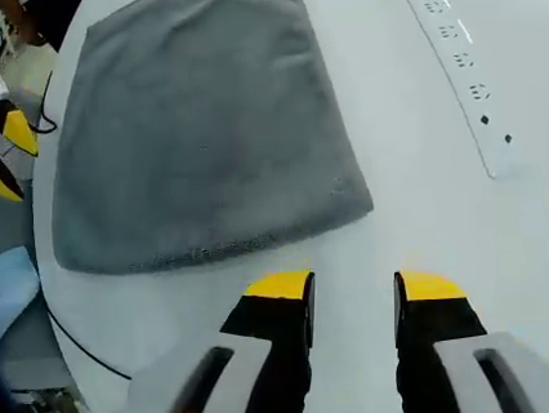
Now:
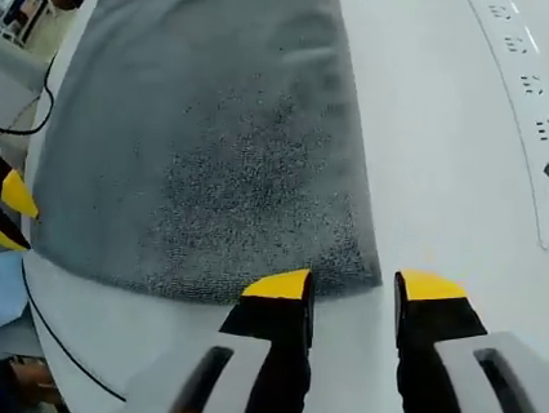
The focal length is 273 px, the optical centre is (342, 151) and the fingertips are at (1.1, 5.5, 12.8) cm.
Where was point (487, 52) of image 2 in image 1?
[424, 40]
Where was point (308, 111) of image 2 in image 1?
[299, 103]
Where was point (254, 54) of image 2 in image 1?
[247, 71]
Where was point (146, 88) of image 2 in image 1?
[157, 105]
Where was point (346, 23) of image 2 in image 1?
[316, 35]
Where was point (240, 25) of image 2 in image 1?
[231, 46]
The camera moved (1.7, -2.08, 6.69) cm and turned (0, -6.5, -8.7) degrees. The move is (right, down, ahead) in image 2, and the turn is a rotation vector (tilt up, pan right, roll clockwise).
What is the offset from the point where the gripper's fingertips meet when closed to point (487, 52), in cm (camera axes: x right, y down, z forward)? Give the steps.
Same point in image 1: (424, 40)
Lens distortion: too large to triangulate
Estimated depth ≈ 19.5 cm
Right of the camera ≈ 12.1 cm
Down from the camera ≈ -8.3 cm
Offset = (right, down, depth) - fingertips = (12.1, -8.3, 19.5) - (1.1, 5.5, 12.8) = (11.0, -13.8, 6.7) cm
Is that point where the fingertips would close? no
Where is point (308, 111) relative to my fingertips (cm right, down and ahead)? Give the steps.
Same point in image 1: (299, 103)
Lens distortion: small
Corrected for the turn = (299, 103) rotated by (0, 6.5, 8.7) degrees = (338, 100)
Shift in x = 338 - 308 = 30 px
Pixels from centre = 338 - 342 = -4 px
Depth = (focal length * move right - pixels from centre * move ahead) / shift = (273 * 1.7 - (-4) * 6.69) / 30 = (464.1 - (-26.76)) / 30 = 490.86 / 30 = 16.4 cm
Right of the camera = (x - centre x) * depth / focal length = (308 - 342) * 16.4 / 273 = -2.0 cm
Down from the camera = (y - centre y) * depth / focal length = (111 - 151) * 16.4 / 273 = -2.4 cm
Offset = (right, down, depth) - fingertips = (-2.0, -2.4, 16.4) - (1.1, 5.5, 12.8) = (-3.1, -7.9, 3.6) cm
Is that point where the fingertips would close? no
